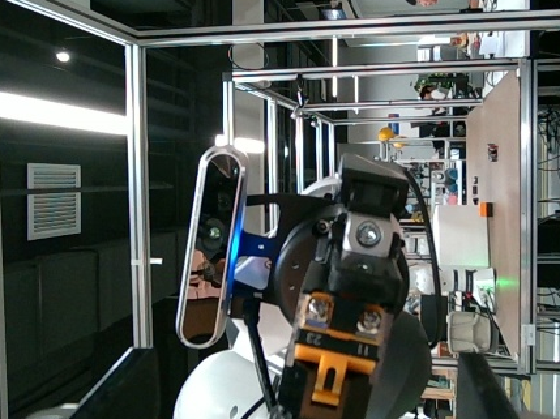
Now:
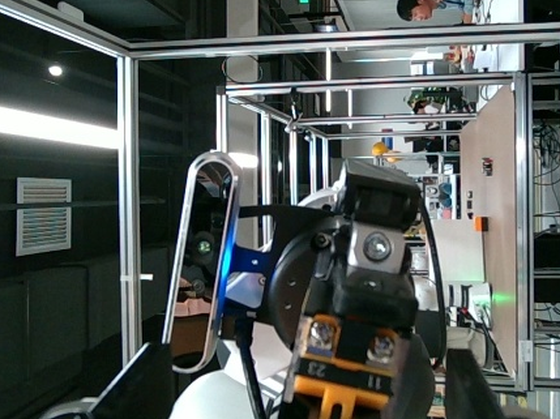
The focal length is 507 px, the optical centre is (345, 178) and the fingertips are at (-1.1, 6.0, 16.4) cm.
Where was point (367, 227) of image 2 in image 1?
[360, 217]
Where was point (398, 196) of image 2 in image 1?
[389, 188]
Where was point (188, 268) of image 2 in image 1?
[199, 252]
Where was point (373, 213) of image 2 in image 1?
[366, 204]
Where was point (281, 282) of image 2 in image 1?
[285, 265]
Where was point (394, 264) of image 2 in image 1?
[383, 249]
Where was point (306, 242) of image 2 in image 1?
[308, 228]
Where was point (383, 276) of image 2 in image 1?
[373, 259]
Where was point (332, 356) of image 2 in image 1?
[327, 327]
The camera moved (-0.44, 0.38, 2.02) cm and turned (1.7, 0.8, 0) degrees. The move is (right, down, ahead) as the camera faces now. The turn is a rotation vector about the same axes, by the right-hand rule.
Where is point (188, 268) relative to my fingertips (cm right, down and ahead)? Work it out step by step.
In image 1: (199, 252)
Lens distortion: small
Corrected for the turn = (199, 252) rotated by (-1.7, -0.8, 0) degrees = (191, 268)
Parallax in x = 191 - 188 = 3 px, too small to triangulate
Depth by eye ≈ 28.0 cm
Right of the camera = (x - centre x) × depth / focal length = (188 - 345) × 28.0 / 507 = -8.7 cm
Down from the camera = (y - centre y) × depth / focal length = (268 - 178) × 28.0 / 507 = 5.0 cm
Offset = (right, down, depth) - fingertips = (-8.7, 5.0, 28.0) - (-1.1, 6.0, 16.4) = (-7.6, -1.0, 11.6) cm
Is that point where the fingertips would close? no
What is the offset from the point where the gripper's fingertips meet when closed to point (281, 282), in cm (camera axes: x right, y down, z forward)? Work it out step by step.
In image 1: (285, 265)
Lens distortion: small
Corrected for the turn = (285, 265) rotated by (-1.7, -0.8, 0) degrees = (277, 281)
Parallax in x = 277 - 281 = -4 px, too small to triangulate
Depth by eye ≈ 27.9 cm
Right of the camera = (x - centre x) × depth / focal length = (281 - 345) × 27.9 / 507 = -3.5 cm
Down from the camera = (y - centre y) × depth / focal length = (282 - 178) × 27.9 / 507 = 5.7 cm
Offset = (right, down, depth) - fingertips = (-3.5, 5.7, 27.9) - (-1.1, 6.0, 16.4) = (-2.4, -0.3, 11.5) cm
Is that point where the fingertips would close? no
